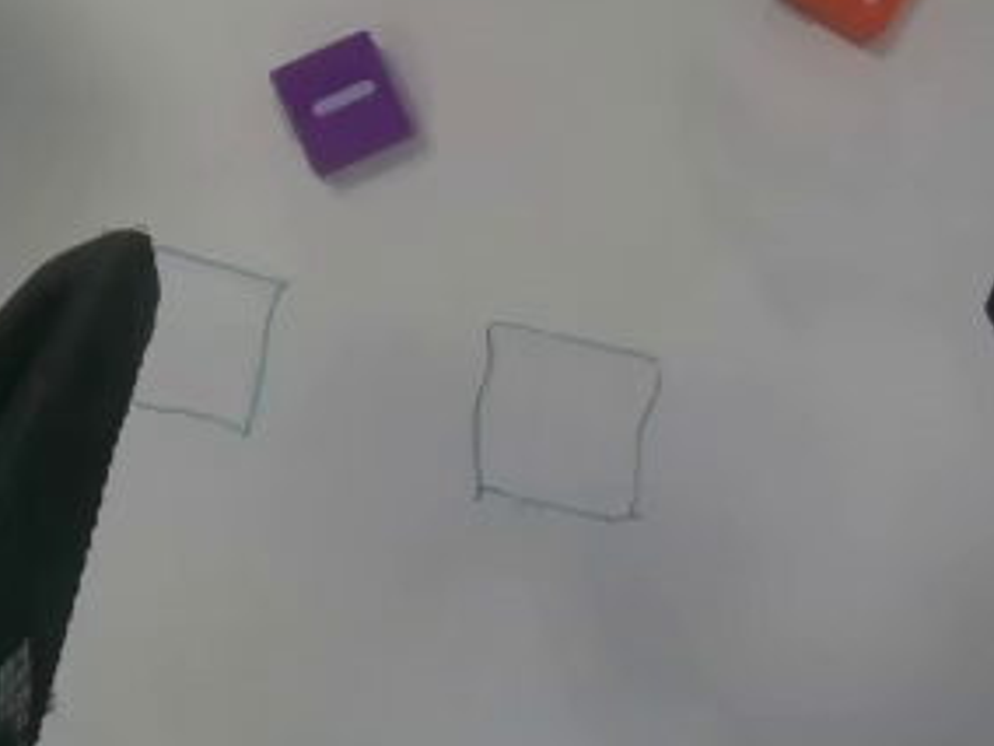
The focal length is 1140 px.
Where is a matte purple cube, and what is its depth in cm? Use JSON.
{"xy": [348, 124], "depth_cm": 30.6}
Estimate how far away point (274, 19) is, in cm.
32.0
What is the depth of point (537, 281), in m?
0.323
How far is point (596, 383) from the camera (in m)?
0.324
